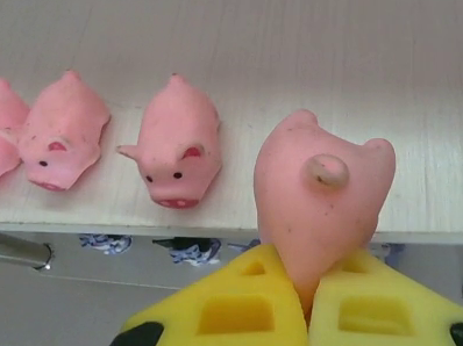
Please report the distance between the lens and the pig at <178, 143>. (Unit: cm) Return JSON.
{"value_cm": 16.3}
With the gripper opened to 7 centimetres, will the pig at <178, 143> fit between the fingers? Return JSON.
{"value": true}
